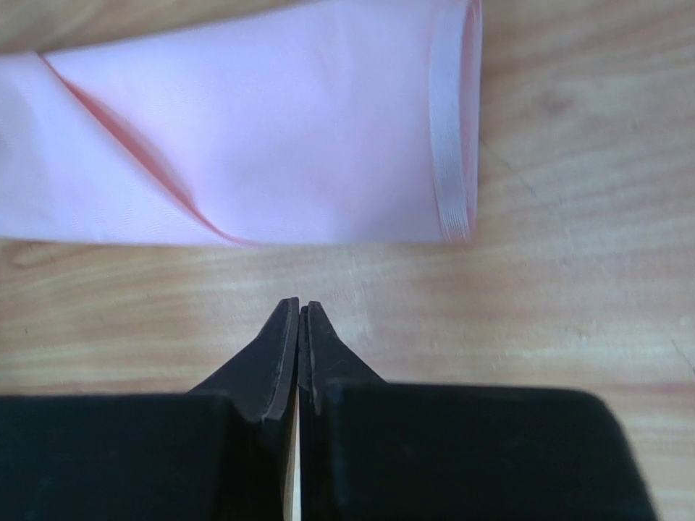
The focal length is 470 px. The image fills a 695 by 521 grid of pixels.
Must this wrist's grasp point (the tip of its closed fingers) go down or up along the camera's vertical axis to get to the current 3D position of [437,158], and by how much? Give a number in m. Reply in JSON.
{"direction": "up", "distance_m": 0.047}

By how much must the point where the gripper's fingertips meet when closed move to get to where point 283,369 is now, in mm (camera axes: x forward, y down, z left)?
(-59, 4, -4)

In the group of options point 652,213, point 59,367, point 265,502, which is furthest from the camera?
point 59,367

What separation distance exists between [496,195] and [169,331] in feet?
0.572

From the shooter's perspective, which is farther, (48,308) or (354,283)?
(48,308)

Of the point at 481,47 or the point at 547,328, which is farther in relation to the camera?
the point at 547,328

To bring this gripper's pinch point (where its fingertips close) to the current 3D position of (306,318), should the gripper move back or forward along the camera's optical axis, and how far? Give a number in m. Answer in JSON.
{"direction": "back", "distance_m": 0.022}

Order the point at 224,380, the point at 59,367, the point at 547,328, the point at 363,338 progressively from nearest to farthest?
the point at 224,380, the point at 547,328, the point at 363,338, the point at 59,367

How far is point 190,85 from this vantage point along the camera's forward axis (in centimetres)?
16.7

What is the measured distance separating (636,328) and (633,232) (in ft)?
0.121

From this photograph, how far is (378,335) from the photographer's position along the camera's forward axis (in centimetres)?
20.9

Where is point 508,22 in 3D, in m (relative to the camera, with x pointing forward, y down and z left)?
(0.154, -0.076, -0.051)

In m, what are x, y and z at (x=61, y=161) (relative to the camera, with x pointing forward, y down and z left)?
(0.191, -0.043, 0.125)

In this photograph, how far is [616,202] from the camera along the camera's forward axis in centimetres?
16.6

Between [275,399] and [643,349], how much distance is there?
161 mm

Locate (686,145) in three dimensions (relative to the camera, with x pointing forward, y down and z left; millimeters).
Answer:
(155, -36, -104)

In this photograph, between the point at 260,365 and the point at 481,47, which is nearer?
the point at 260,365

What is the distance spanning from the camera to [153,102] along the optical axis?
0.175 metres

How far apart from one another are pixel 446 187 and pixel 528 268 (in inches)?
2.24

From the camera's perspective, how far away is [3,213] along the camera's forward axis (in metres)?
0.208

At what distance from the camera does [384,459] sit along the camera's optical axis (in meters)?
0.031

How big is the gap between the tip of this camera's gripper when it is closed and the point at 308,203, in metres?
0.043

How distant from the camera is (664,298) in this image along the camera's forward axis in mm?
173

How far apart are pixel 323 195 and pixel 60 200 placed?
126mm

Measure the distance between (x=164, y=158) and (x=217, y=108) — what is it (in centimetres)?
3.3

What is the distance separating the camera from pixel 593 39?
0.150 metres

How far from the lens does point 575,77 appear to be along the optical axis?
15.5 centimetres
